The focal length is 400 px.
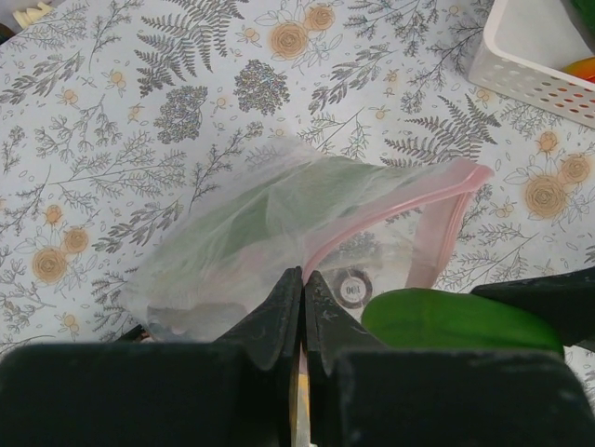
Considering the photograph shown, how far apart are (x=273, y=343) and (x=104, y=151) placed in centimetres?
43.2

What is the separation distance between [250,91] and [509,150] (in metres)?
0.278

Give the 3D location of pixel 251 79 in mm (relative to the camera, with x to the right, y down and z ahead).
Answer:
(-49, -154, 432)

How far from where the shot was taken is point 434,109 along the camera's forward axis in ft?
1.356

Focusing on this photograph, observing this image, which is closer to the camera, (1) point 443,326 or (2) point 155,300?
(1) point 443,326

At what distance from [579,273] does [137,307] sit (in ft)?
1.306

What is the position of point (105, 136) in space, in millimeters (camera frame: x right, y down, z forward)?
(-211, -96, 445)

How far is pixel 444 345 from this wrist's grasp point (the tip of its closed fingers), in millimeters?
63

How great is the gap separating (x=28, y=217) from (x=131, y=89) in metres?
0.183

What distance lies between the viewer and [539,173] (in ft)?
1.317

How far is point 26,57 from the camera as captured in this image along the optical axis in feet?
1.499

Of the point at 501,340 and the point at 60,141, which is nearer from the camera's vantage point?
the point at 501,340

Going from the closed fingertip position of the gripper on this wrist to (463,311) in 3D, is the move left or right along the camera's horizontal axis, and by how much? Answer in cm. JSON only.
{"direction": "right", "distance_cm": 6.8}

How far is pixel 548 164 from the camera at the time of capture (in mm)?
401

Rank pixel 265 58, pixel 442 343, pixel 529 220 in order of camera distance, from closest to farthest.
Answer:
pixel 442 343 → pixel 529 220 → pixel 265 58

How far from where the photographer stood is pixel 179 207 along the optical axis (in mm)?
434

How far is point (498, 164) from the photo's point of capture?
1.331 feet

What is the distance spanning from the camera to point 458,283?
1.330ft

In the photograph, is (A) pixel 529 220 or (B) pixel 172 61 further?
(B) pixel 172 61

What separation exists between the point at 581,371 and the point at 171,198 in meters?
0.461

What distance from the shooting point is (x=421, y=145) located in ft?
1.356

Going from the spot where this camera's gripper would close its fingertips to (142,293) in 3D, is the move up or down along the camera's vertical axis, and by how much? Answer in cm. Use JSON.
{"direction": "down", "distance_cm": 5.4}

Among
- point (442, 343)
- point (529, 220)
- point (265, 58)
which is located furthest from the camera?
point (265, 58)

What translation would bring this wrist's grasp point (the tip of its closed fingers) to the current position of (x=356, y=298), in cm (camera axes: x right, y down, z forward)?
(5.9, 5.7, 26.4)

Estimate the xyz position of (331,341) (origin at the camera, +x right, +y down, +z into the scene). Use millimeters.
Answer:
(7, 24, 82)

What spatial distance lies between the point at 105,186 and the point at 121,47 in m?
0.156

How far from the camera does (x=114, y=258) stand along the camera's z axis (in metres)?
0.439
